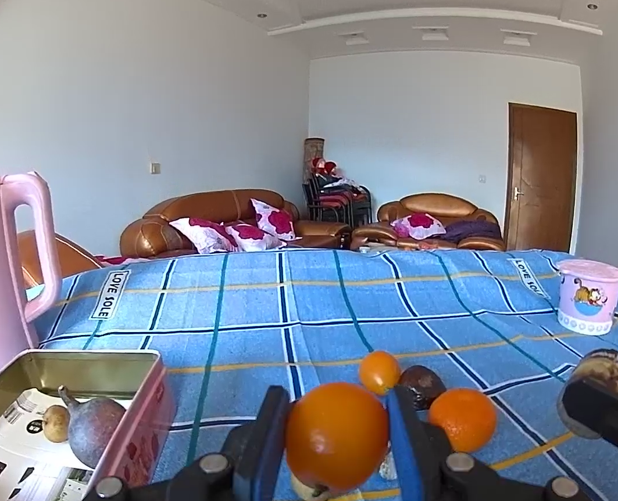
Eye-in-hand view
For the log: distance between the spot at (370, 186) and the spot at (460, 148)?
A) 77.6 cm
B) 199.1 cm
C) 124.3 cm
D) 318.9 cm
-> C
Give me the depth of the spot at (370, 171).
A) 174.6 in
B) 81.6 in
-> A
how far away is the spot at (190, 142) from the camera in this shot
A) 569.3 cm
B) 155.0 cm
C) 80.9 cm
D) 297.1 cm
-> D
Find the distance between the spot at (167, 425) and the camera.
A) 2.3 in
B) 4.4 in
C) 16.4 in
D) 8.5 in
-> D
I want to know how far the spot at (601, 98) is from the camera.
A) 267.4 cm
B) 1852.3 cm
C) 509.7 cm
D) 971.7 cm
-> A
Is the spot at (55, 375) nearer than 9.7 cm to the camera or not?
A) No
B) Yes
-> A
